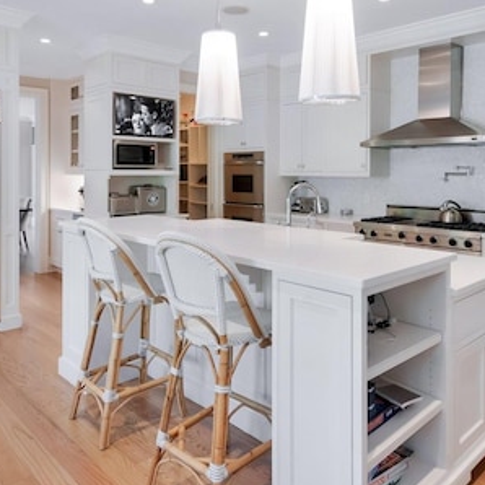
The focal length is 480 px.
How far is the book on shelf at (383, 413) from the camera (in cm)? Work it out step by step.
Endpoints: (367, 433), (399, 407)
Physical size ≈ 14.9 cm
Size in pixels = √((399 - 367)² + (433 - 407)²) = 41 px
Depth = focal length · physical size / size in pixels = 480 · 14.9 / 41 = 174.4 cm
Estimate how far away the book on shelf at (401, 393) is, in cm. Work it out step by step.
Endpoints: (374, 383), (415, 404)
Physical size ≈ 18.2 cm
Size in pixels = √((415 - 374)² + (404 - 383)²) = 46 px
Depth = focal length · physical size / size in pixels = 480 · 18.2 / 46 = 189.9 cm
